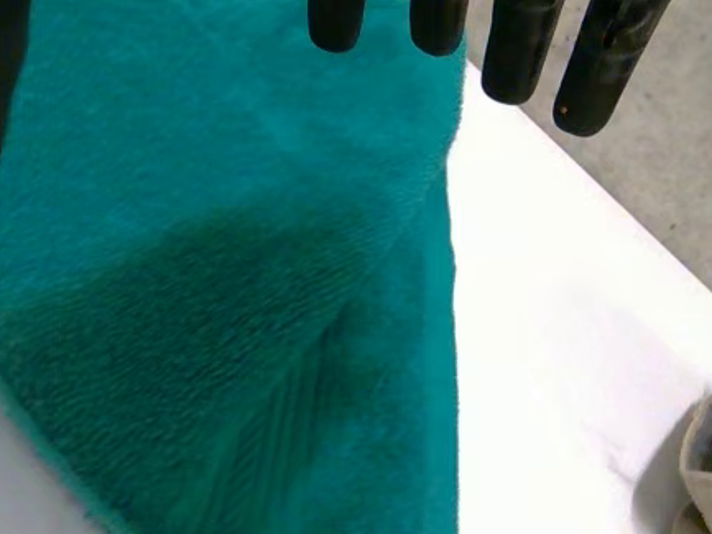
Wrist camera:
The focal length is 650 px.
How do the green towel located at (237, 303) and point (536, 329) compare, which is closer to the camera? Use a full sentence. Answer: Between the green towel located at (237, 303) and point (536, 329), the one that comes first in depth is the green towel located at (237, 303).
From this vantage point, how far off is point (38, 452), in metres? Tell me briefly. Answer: The distance from the camera to point (38, 452) is 0.15 m.
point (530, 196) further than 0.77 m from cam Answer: nope
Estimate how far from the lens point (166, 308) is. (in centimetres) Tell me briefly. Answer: Measured from the camera, point (166, 308) is 20 cm away.
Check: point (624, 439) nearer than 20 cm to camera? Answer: nope
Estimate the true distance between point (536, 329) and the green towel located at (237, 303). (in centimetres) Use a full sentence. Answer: Point (536, 329) and the green towel located at (237, 303) are 19 cm apart.
